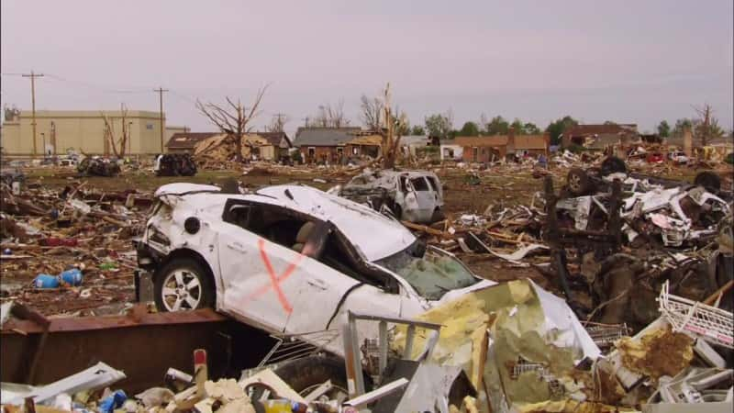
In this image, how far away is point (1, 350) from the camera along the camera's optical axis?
17.3 feet

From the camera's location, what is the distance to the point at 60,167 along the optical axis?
53938 millimetres

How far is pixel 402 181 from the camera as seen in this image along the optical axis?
67.9 feet

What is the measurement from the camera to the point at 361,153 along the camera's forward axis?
64750 millimetres

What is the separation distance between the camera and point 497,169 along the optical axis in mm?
51438

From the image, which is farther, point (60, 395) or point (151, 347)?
point (151, 347)

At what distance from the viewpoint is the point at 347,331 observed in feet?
16.5

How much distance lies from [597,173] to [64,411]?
1686 centimetres

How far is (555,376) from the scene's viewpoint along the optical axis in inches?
220

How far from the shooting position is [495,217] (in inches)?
853

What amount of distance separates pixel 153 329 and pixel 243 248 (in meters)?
1.22

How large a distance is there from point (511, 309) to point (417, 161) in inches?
1668

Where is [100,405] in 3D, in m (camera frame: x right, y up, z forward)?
(-1.80, -1.34, 5.13)

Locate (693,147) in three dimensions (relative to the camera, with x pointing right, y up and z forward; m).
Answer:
(19.03, 3.45, 44.41)

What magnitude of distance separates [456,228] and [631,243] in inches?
205

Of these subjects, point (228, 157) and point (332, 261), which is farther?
point (228, 157)

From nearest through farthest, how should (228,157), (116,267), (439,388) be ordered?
(439,388) → (116,267) → (228,157)

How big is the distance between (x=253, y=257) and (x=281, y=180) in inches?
1243

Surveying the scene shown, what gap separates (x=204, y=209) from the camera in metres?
7.96

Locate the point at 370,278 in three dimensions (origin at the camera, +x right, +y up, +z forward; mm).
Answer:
(30, -673, 7109)

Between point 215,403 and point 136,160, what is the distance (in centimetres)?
5993

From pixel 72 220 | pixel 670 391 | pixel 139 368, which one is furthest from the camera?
pixel 72 220
